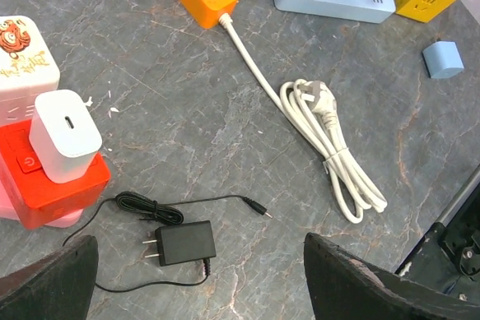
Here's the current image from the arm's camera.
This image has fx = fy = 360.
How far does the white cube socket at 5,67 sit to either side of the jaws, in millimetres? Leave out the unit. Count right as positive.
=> -131
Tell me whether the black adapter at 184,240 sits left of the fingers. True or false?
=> True.
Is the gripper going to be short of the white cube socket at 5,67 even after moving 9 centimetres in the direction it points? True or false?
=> True.
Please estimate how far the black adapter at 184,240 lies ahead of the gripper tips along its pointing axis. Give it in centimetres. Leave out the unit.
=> 9
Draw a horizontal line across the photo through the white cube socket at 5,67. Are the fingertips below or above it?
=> Below.
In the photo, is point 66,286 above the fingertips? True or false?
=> False.
